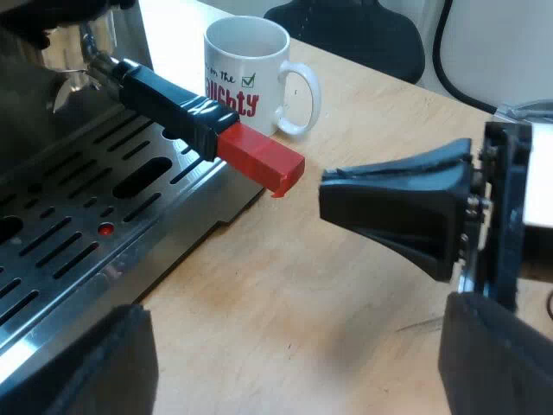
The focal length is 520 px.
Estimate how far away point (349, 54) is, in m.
1.038
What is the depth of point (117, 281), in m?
0.340
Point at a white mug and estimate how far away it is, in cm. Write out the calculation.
Location: (246, 47)
Endpoints: (206, 77), (314, 74)
Apparent span = √((314 − 206)² + (77 − 74)²) = 108 px
True span ≈ 10.4 cm
Distance = focal length × true span / apparent span = 520 × 10.4 / 108 = 50.1 cm
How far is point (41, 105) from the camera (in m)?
0.385
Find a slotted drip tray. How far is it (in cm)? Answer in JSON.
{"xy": [97, 194], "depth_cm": 38.3}
